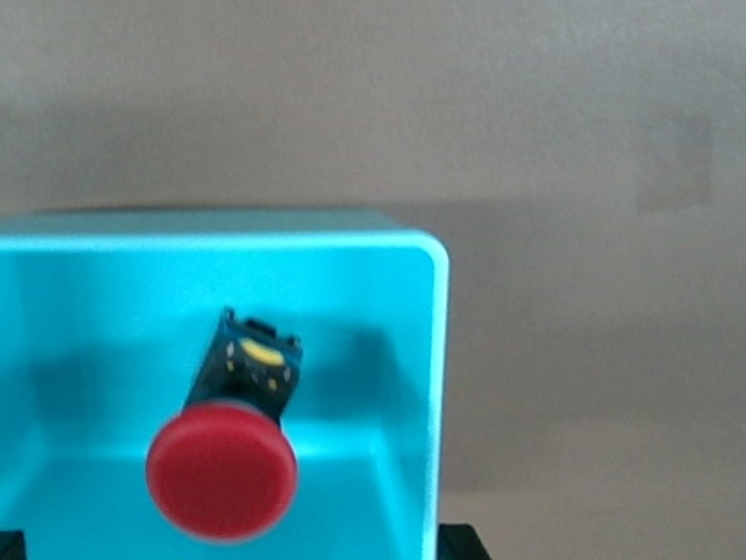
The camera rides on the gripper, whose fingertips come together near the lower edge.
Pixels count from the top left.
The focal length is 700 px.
tell me up or down in the wrist image to point at the red button at (x=221, y=462)
Answer: up
